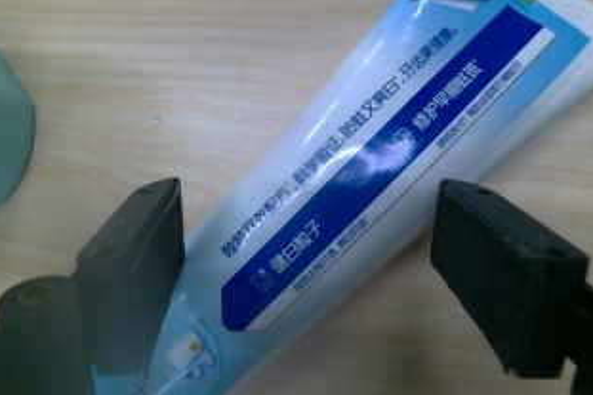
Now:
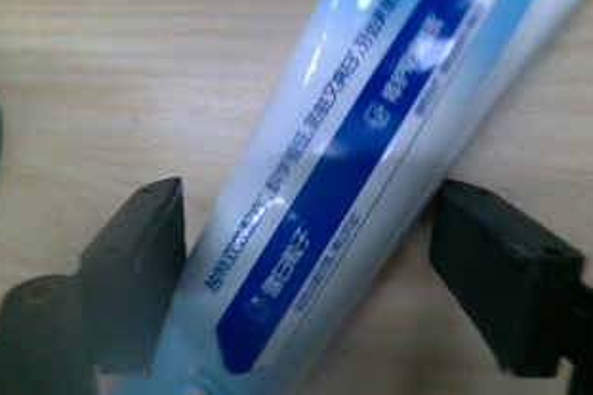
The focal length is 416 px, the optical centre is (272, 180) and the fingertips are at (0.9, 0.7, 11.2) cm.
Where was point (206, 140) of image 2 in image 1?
[224, 137]
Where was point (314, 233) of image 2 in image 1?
[325, 227]
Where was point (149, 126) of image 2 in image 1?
[171, 124]
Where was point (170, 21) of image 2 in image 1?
[193, 31]
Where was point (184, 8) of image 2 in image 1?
[205, 19]
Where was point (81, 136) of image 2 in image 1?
[107, 132]
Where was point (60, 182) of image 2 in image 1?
[86, 173]
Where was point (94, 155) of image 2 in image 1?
[119, 149]
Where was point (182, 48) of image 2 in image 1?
[202, 55]
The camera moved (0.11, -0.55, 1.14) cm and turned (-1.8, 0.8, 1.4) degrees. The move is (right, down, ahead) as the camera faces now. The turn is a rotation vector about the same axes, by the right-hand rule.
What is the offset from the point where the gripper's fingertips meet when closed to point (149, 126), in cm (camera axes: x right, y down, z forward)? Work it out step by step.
Same point in image 1: (171, 124)
Lens distortion: small
With the camera's turn undone = (171, 124) rotated by (1.8, -0.8, -1.4) degrees = (163, 113)
Shift in x = 163 - 149 = 14 px
Pixels from centre = 163 - 272 = -109 px
Depth = (focal length × move right - pixels from centre × move ahead) / shift = (416 × 0.11 - (-109) × 1.14) / 14 = (45.76 - (-124.26)) / 14 = 170.02 / 14 = 12.1 cm
Right of the camera = (x - centre x) × depth / focal length = (149 - 272) × 12.1 / 416 = -3.6 cm
Down from the camera = (y - centre y) × depth / focal length = (126 - 180) × 12.1 / 416 = -1.6 cm
From the fingertips = (right, down, depth) - fingertips = (-3.6, -1.6, 12.1) - (0.9, 0.7, 11.2) = (-4.5, -2.3, 0.9) cm
Between the fingers? no
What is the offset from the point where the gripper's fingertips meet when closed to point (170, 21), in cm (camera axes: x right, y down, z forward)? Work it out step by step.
Same point in image 1: (193, 31)
Lens distortion: small
With the camera's turn undone = (193, 31) rotated by (1.8, -0.8, -1.4) degrees = (182, 18)
Shift in x = 182 - 170 = 12 px
Pixels from centre = 182 - 272 = -90 px
Depth = (focal length × move right - pixels from centre × move ahead) / shift = (416 × 0.11 - (-90) × 1.14) / 12 = (45.76 - (-102.6)) / 12 = 148.36 / 12 = 12.4 cm
Right of the camera = (x - centre x) × depth / focal length = (170 - 272) × 12.4 / 416 = -3.0 cm
Down from the camera = (y - centre y) × depth / focal length = (21 - 180) × 12.4 / 416 = -4.7 cm
From the fingertips = (right, down, depth) - fingertips = (-3.0, -4.7, 12.4) - (0.9, 0.7, 11.2) = (-3.9, -5.4, 1.2) cm
Between the fingers? no
